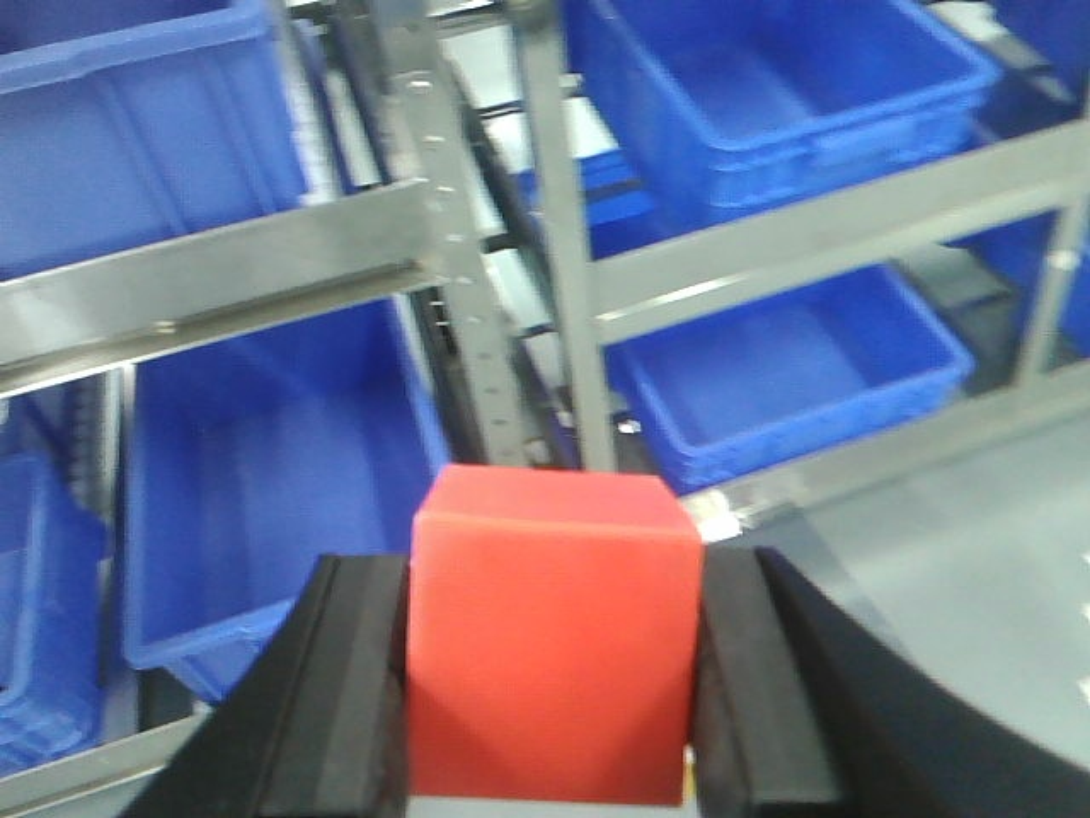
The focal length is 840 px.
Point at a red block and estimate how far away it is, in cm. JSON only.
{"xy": [554, 580], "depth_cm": 9.3}
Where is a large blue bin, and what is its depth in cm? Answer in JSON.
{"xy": [51, 541], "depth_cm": 99.0}
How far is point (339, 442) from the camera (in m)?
1.347
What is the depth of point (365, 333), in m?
1.308
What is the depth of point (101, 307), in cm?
60.5
